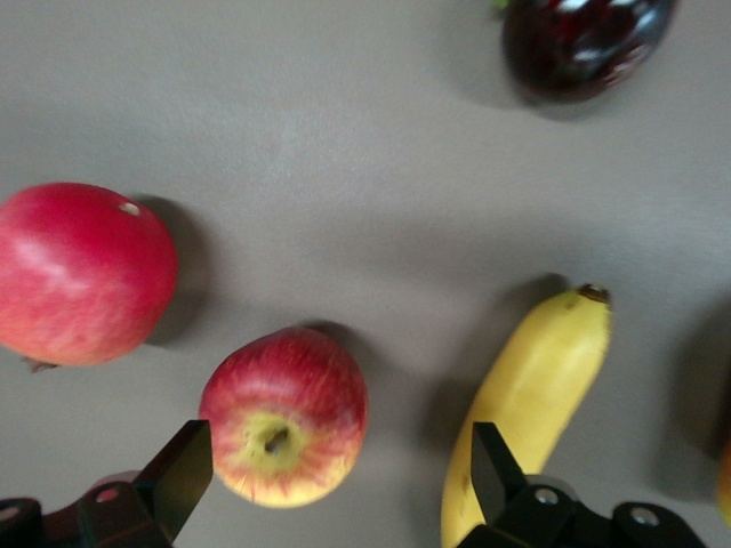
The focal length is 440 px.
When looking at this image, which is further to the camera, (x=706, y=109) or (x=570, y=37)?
(x=706, y=109)

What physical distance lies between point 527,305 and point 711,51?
138 millimetres

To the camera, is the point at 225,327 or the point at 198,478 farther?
the point at 225,327

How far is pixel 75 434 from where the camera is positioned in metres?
0.254

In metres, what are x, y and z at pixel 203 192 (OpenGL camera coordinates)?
(-0.084, 0.044, -0.224)

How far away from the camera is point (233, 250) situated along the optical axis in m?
0.228

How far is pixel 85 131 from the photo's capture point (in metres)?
0.223

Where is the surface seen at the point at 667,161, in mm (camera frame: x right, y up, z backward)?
(139, 55, -205)

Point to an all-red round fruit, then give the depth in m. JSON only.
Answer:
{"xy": [80, 275], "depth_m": 0.164}

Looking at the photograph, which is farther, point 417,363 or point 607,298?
point 417,363

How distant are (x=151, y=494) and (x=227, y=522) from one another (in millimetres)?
168

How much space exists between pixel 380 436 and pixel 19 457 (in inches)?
8.45

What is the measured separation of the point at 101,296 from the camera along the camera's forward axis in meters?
0.168

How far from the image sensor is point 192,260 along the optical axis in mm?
230

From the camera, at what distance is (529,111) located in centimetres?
20.6

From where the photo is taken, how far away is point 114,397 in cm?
24.8

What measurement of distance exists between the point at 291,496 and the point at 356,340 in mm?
81

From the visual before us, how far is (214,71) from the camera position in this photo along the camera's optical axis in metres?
0.214
